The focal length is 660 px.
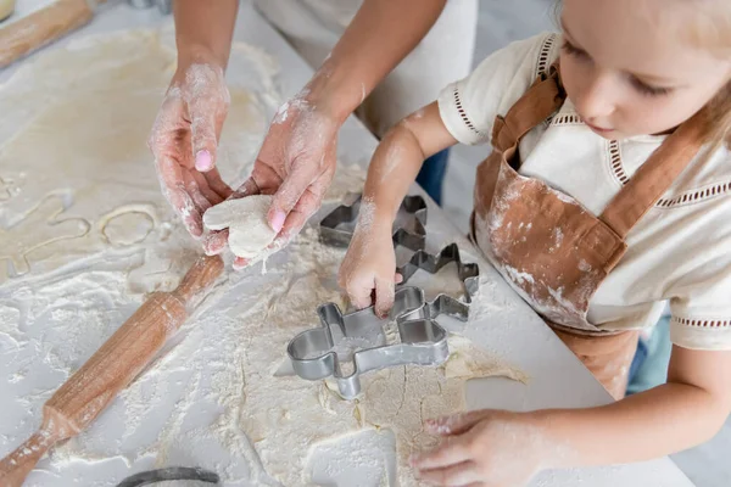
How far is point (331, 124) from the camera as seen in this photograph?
0.95 meters

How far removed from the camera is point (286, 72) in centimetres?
121

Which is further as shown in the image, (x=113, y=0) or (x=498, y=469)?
(x=113, y=0)

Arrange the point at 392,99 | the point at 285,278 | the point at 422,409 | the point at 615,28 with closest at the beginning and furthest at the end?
the point at 615,28 < the point at 422,409 < the point at 285,278 < the point at 392,99

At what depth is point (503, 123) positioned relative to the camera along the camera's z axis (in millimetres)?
892

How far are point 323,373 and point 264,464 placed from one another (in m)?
0.12

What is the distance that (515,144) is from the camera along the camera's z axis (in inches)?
34.9

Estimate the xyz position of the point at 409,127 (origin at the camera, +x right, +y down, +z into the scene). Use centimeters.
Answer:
(7, -17, 96)

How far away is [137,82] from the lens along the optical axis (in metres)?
1.23

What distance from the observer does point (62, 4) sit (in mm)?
1310

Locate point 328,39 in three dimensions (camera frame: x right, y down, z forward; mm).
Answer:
(-71, -388, 1248)

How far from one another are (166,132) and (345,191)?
27 centimetres

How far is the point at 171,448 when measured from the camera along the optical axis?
0.73 metres

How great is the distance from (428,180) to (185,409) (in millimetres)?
706

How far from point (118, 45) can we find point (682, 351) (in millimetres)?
1133

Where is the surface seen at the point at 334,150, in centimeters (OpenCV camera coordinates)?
(-5, -14, 95)

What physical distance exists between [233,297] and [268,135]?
25 cm

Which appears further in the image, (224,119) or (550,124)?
(224,119)

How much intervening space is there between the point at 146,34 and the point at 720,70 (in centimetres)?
107

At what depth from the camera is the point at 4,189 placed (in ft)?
3.41

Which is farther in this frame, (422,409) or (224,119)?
(224,119)

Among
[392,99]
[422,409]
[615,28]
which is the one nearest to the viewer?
[615,28]

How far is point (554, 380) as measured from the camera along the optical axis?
76cm
